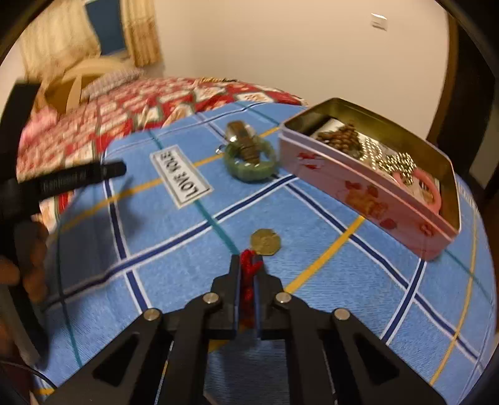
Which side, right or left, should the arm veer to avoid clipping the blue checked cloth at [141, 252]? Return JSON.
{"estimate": "right"}
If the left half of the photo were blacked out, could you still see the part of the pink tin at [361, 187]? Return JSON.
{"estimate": "yes"}
